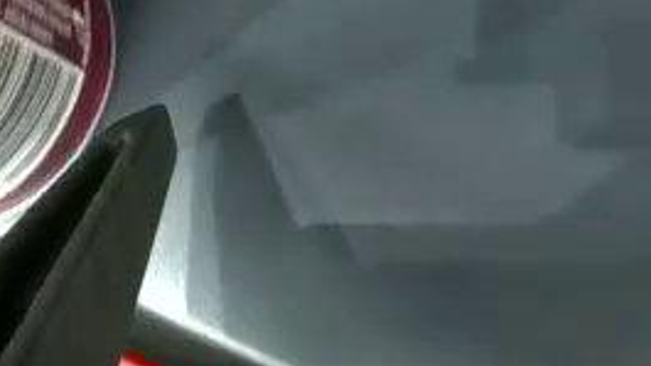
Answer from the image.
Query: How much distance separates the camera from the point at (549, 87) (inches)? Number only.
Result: 5.9
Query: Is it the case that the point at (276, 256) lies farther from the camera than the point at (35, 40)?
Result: Yes
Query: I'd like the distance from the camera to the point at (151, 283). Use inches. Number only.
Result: 5.9
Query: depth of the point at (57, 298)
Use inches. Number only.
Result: 3.6
